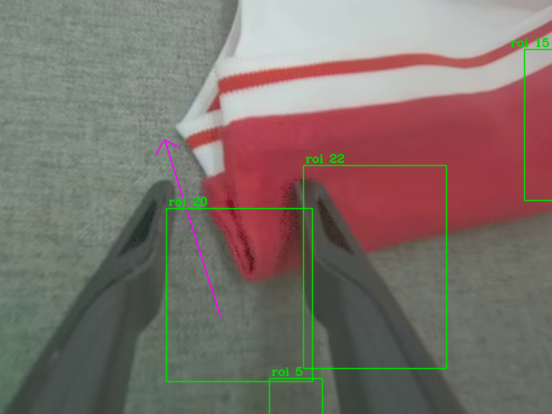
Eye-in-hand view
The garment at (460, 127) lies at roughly 4.7 inches from the camera.
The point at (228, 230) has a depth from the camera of 4.0 inches.
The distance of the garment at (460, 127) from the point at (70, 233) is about 4.0 inches.
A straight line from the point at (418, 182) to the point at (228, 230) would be 2.1 inches long.
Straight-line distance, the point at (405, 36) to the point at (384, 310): 3.9 inches.
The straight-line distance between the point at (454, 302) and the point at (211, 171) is 2.8 inches.
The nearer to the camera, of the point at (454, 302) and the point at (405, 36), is the point at (454, 302).
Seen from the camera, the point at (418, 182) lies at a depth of 4.7 inches.
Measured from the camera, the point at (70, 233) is 3.6 inches away.
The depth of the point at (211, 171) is 4.2 inches.
